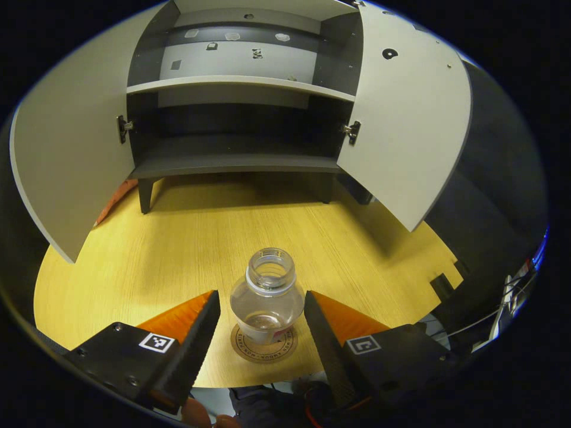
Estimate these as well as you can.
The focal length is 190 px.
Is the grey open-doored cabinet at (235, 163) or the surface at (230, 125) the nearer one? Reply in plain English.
In the depth comparison of the grey open-doored cabinet at (235, 163) and the surface at (230, 125), the closer one is the grey open-doored cabinet at (235, 163).

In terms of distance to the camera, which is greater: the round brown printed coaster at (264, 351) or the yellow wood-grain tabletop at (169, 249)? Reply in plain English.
Of the round brown printed coaster at (264, 351) and the yellow wood-grain tabletop at (169, 249), the more remote from the camera is the yellow wood-grain tabletop.

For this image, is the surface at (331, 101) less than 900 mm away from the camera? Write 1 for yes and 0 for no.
1

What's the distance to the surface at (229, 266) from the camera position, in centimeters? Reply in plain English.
The camera sees the surface at (229, 266) at a depth of 28.8 cm.

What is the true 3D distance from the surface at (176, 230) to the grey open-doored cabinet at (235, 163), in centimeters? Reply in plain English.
A straight line from the surface at (176, 230) to the grey open-doored cabinet at (235, 163) would be 18.6 cm long.

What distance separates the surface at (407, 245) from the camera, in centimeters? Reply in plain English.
The distance from the camera to the surface at (407, 245) is 39.9 cm.

